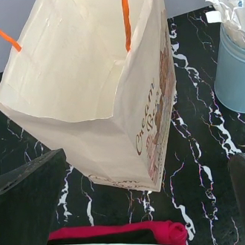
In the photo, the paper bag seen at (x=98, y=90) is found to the left of the gripper.
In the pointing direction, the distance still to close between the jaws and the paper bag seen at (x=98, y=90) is 27 centimetres.
